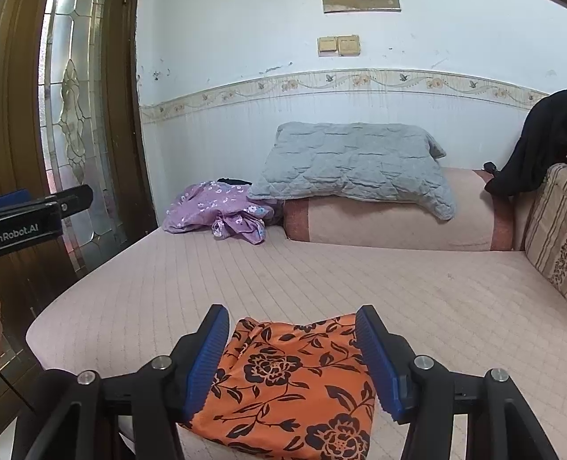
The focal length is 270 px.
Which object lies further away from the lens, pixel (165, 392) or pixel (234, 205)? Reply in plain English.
Of pixel (165, 392) and pixel (234, 205), the more distant from the viewpoint is pixel (234, 205).

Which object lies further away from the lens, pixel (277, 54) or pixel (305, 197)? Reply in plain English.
Of pixel (277, 54) and pixel (305, 197), the more distant from the viewpoint is pixel (277, 54).

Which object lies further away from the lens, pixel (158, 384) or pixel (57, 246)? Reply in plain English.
Of pixel (158, 384) and pixel (57, 246), the more distant from the viewpoint is pixel (57, 246).

